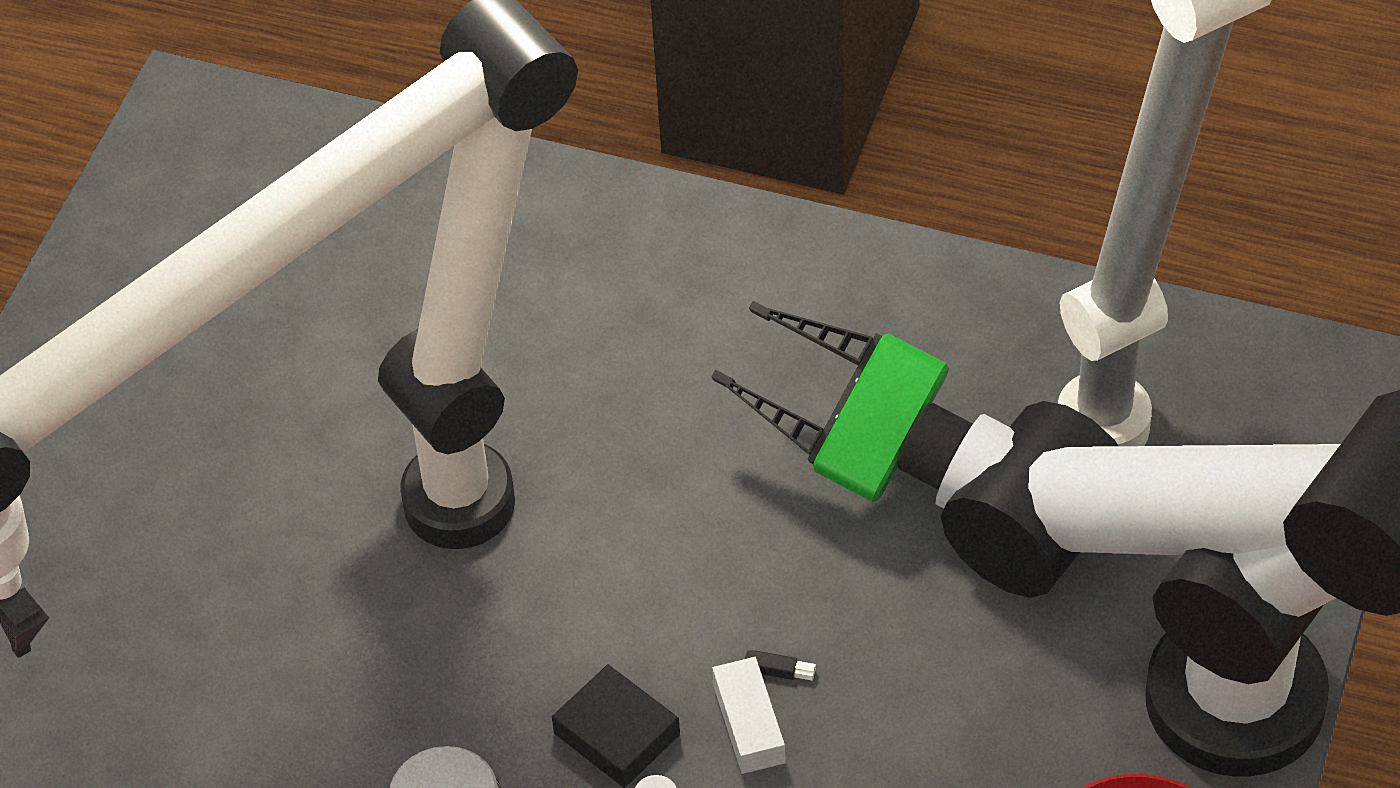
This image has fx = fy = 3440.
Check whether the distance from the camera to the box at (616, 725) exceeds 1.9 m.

Yes

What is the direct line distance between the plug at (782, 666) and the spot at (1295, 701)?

0.40 m

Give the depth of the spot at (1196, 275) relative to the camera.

3.85 m

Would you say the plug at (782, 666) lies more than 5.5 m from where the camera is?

No

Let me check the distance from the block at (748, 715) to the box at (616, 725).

0.10 m

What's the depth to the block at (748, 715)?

2.70 m

